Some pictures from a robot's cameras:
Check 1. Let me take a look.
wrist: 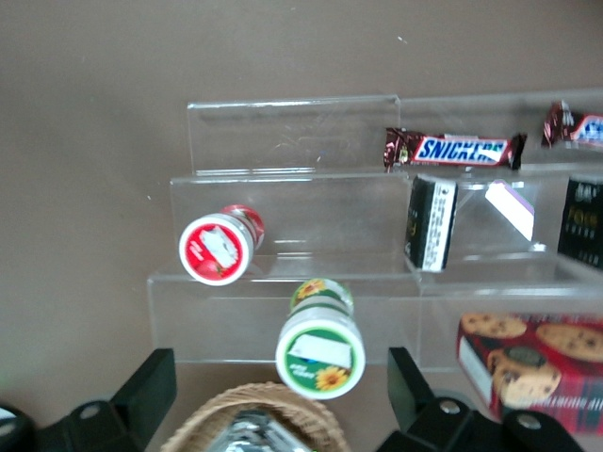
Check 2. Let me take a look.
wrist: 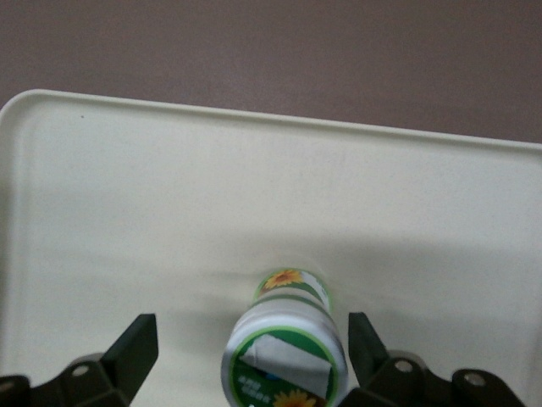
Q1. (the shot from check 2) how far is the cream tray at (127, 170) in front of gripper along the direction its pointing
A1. 8.3 centimetres

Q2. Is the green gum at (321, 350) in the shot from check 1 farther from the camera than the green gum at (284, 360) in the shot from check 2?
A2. yes

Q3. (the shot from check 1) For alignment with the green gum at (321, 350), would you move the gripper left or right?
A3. right

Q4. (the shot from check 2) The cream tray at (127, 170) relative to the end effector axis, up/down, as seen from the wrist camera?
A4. 6.7 centimetres up

